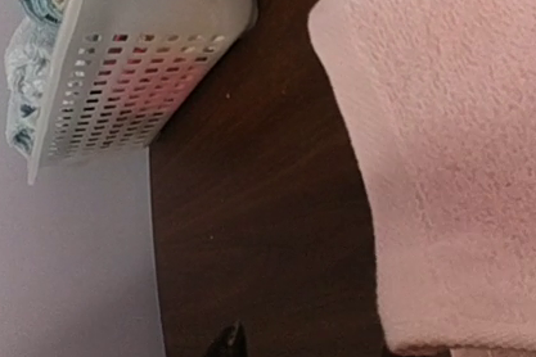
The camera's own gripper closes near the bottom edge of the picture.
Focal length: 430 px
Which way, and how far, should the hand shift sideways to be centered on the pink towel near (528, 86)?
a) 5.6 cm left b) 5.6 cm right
b
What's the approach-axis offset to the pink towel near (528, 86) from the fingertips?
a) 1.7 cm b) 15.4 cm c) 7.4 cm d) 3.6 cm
d
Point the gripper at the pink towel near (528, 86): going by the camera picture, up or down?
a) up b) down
a
